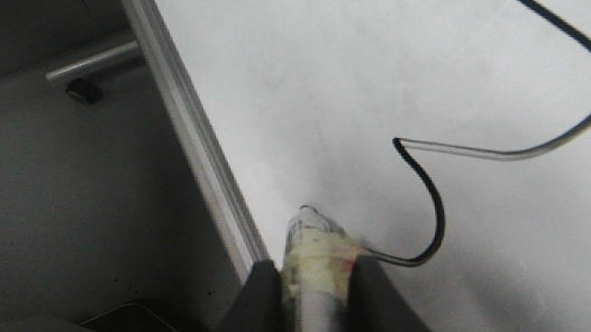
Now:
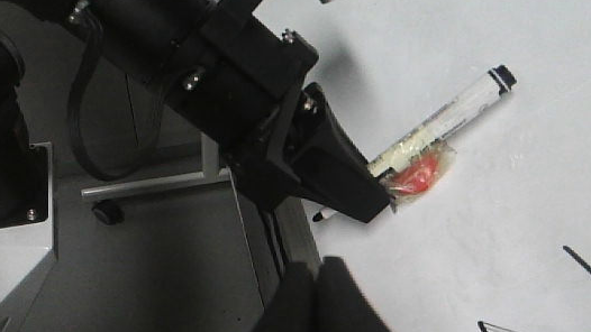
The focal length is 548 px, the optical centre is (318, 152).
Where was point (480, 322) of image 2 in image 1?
[395, 139]
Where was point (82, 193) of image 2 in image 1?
[47, 78]
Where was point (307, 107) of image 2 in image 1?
out of view
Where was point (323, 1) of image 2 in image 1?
moved
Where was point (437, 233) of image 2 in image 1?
[328, 21]
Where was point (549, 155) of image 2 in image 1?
out of view
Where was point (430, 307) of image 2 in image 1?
[332, 132]
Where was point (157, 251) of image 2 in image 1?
[145, 122]
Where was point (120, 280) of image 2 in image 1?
[116, 158]
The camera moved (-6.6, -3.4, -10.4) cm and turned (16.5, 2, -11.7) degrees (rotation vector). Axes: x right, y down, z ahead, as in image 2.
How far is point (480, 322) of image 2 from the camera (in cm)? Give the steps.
Match in image 1: (395, 139)
Lens distortion: small
Without the rotation = (395, 139) rotated by (-16.5, -2, 11.7) degrees = (363, 314)
Parallax in x = 363 - 480 = -117 px
Pixels from centre = 363 - 318 = 45 px
Depth = (focal length · move right - pixels from centre · move ahead) / parallax = (548 · (-6.6) - 45 · (-10.4)) / (-117) = (-3616.8 - (-468)) / (-117) = -3148.8 / (-117) = 26.9 cm
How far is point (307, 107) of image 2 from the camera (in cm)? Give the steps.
Match in image 1: out of view, so can't triangulate
Depth by eye ≈ 27.4 cm
